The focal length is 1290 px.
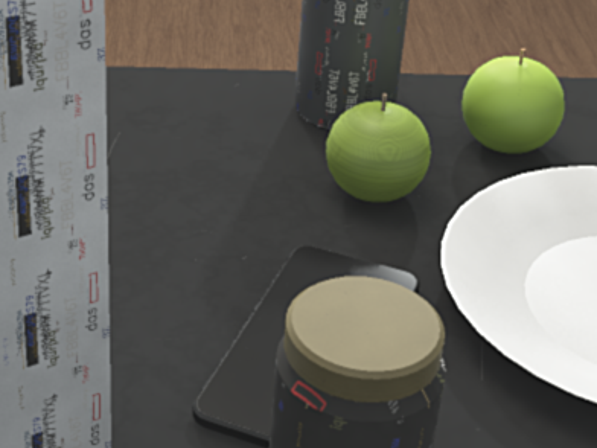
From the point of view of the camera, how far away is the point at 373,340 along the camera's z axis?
1.564 feet

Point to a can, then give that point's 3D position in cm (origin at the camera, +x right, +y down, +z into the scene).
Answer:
(352,17), at (3.2, -12.4, 77.5)

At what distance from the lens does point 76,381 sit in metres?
0.512

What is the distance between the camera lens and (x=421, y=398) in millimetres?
479

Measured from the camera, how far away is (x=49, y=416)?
1.688 ft

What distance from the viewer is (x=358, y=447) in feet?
1.568

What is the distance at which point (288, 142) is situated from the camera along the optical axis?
2.668ft

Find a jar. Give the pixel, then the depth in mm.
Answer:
(354, 416), 471 mm

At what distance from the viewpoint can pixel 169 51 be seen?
287.6 centimetres

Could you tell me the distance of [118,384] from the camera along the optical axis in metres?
0.619

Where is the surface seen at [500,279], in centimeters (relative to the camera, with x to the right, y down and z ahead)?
(10.7, 2.9, 69.5)
